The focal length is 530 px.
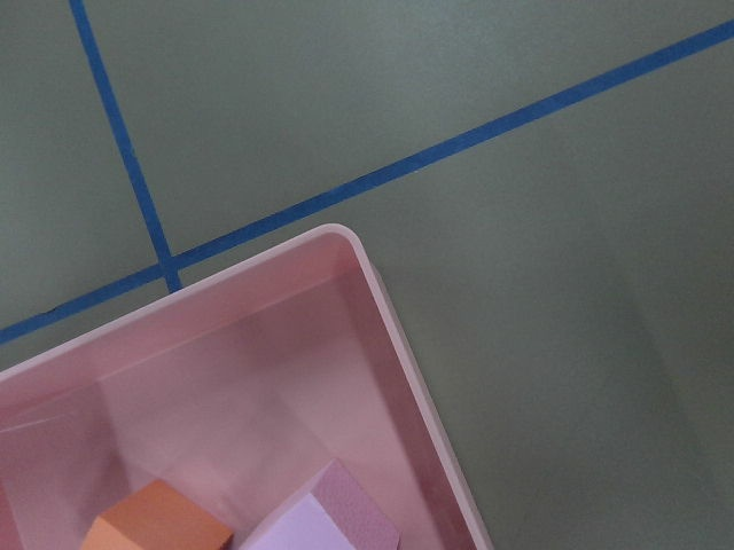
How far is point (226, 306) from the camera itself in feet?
1.041

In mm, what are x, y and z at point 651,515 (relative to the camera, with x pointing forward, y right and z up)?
(314, 170, -145)

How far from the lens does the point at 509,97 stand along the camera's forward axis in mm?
342

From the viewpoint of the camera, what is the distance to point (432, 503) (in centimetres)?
32.6

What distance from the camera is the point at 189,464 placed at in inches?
14.05

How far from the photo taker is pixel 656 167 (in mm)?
326

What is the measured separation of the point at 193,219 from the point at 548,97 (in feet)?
0.822

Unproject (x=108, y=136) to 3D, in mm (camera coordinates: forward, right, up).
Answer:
(385, -188, 99)

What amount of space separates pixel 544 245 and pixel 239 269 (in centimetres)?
18.8

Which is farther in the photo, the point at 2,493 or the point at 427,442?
the point at 2,493

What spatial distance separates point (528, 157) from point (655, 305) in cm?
11.9

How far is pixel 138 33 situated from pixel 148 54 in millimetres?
19

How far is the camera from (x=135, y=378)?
36.6 centimetres

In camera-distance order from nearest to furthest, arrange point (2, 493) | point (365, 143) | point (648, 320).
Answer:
point (648, 320), point (365, 143), point (2, 493)

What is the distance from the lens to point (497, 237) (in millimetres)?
338

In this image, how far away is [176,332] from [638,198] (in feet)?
0.978

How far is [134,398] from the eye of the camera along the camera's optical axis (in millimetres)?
366

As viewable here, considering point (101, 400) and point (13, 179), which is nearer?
point (101, 400)

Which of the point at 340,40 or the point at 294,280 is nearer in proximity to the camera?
the point at 294,280

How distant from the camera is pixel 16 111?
1.307 ft

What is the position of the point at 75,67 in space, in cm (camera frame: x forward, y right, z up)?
(39.2, -21.7, 15.3)

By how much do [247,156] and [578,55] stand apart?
0.746 feet

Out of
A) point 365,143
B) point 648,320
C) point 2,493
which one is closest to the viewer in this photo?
point 648,320
